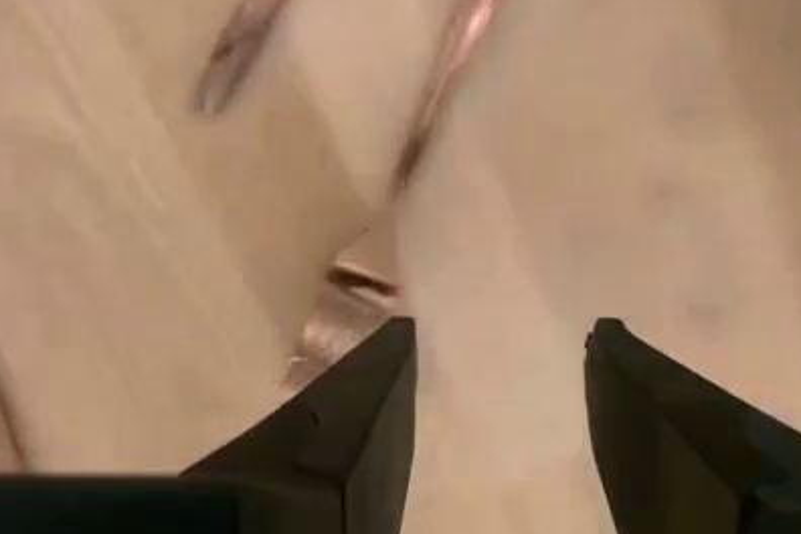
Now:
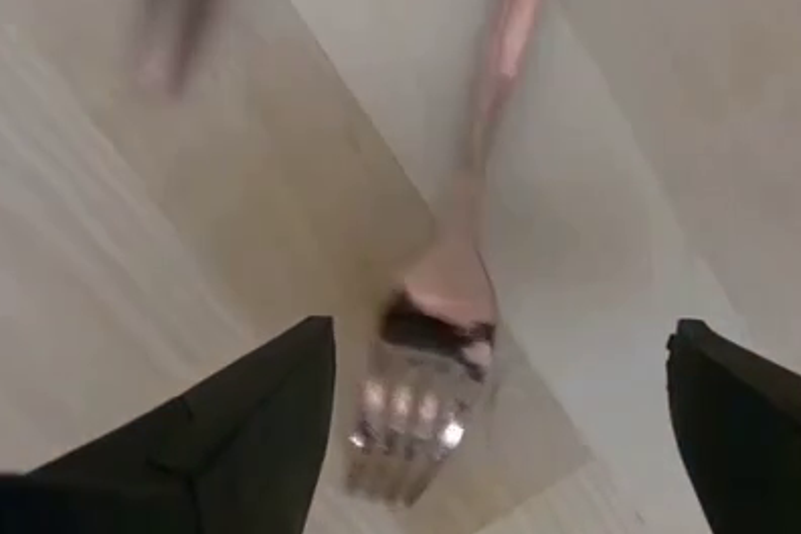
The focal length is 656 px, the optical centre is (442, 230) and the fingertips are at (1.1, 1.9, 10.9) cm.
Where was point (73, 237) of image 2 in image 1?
[143, 204]
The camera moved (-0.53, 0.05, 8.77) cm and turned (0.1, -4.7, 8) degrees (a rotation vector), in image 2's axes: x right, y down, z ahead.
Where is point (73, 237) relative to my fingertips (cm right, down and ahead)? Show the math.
Match in image 1: (143, 204)
Lens distortion: small
Corrected for the turn = (143, 204) rotated by (-0.1, 4.7, -8) degrees = (205, 243)
Disparity in x = 205 - 73 = 132 px
Pixels from centre = 205 - 442 = -237 px
Depth = (focal length * move right - pixels from centre * move ahead) / disparity = (656 * (-0.53) - (-237) * 8.77) / 132 = (-347.68 - (-2078.49)) / 132 = 1730.81 / 132 = 13.1 cm
Right of the camera = (x - centre x) * depth / focal length = (73 - 442) * 13.1 / 656 = -7.4 cm
Down from the camera = (y - centre y) * depth / focal length = (237 - 230) * 13.1 / 656 = 0.1 cm
From the fingertips = (right, down, depth) - fingertips = (-7.4, 0.1, 13.1) - (1.1, 1.9, 10.9) = (-8.5, -1.8, 2.2) cm
Between the fingers? no
